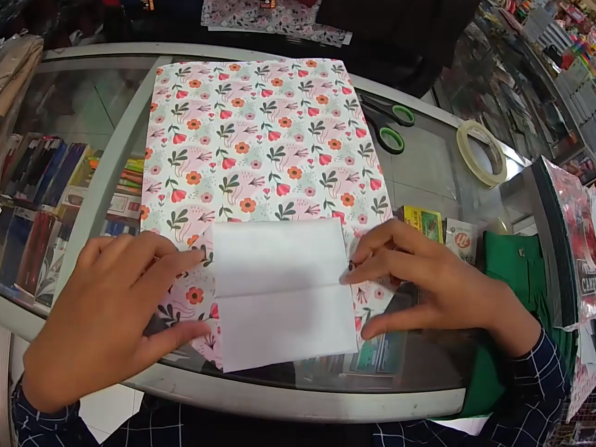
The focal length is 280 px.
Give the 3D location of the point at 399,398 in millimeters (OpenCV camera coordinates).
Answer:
(96, 152, 204)

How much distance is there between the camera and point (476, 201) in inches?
61.50

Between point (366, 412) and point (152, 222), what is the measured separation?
0.241 m

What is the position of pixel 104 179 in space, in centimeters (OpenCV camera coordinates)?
(-17.7, -4.2, 21.5)

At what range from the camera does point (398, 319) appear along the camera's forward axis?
206 mm

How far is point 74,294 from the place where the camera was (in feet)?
0.421

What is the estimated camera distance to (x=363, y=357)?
0.407 metres

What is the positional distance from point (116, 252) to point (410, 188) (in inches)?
70.25

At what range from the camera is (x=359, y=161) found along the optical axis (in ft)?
0.886

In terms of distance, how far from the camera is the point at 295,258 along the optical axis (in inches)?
8.88

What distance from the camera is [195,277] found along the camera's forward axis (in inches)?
7.98

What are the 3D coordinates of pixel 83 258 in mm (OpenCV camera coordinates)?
(-143, 23, 149)

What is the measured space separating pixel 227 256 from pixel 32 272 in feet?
1.382

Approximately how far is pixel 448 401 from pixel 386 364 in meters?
0.208

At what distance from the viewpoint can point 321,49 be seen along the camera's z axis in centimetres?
163.8

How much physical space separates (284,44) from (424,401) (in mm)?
1799

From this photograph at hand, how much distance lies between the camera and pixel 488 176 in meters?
0.320

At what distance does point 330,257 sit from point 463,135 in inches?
10.47
